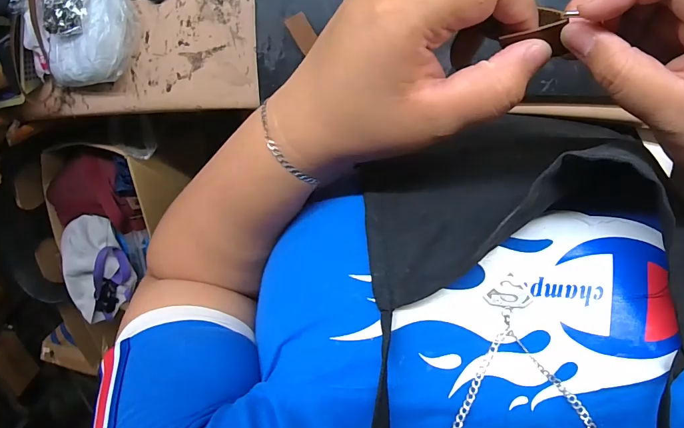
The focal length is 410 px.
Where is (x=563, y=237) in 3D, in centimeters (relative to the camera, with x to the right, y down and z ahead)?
(10.6, 1.3, 17.8)

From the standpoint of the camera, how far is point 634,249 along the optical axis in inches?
6.50

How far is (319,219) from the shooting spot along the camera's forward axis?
8.98 inches

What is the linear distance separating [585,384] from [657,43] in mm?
161

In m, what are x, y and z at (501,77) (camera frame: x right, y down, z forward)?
(0.060, -0.052, 0.142)

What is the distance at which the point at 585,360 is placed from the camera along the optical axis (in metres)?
0.152

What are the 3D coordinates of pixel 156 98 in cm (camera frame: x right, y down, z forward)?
(-23.6, -12.8, 45.4)

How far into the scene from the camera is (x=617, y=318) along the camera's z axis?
6.12 inches

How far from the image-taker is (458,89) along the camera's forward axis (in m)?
0.149

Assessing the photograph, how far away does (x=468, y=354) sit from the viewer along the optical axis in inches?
6.70

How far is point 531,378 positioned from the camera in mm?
160

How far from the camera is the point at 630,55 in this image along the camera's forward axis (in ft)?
0.387

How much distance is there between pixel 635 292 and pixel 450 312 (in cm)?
9.1

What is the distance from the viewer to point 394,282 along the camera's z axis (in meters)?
0.183
